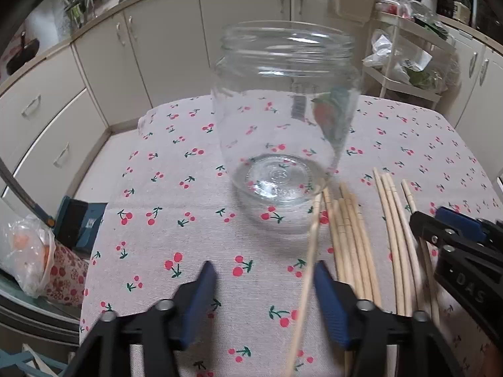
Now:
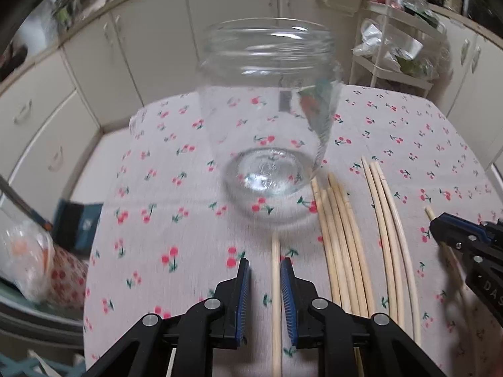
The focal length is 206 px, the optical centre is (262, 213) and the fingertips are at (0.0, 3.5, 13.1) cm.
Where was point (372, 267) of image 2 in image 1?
[382, 281]
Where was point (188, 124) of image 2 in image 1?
[197, 127]
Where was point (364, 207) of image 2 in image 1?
[375, 220]
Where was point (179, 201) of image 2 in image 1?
[186, 205]
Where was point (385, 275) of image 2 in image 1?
[394, 289]
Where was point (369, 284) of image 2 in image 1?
[378, 298]
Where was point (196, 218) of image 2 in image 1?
[203, 224]
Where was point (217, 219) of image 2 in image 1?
[225, 226]
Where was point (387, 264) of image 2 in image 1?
[396, 279]
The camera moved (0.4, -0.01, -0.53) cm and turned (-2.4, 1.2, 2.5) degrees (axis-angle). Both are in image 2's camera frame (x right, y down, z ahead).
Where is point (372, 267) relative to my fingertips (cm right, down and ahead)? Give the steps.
In image 1: (382, 281)
Lens distortion: too large to triangulate
Depth ≈ 13.4 cm
Right of the camera ≈ 8.3 cm
Down from the camera ≈ 4.0 cm
Offset = (right, down, depth) − fingertips = (8.3, 4.0, 13.4) − (0.0, 3.5, 13.1) = (8.3, 0.5, 0.3) cm
Between the fingers? no
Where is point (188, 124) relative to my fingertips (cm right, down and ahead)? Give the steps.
In image 1: (197, 127)
Lens distortion: too large to triangulate
Depth ≈ 22.0 cm
Right of the camera ≈ -9.0 cm
Down from the camera ≈ -10.8 cm
Offset = (right, down, depth) − fingertips = (-9.0, -10.8, 22.0) − (0.0, 3.5, 13.1) = (-9.0, -14.3, 8.9) cm
Between the fingers? no
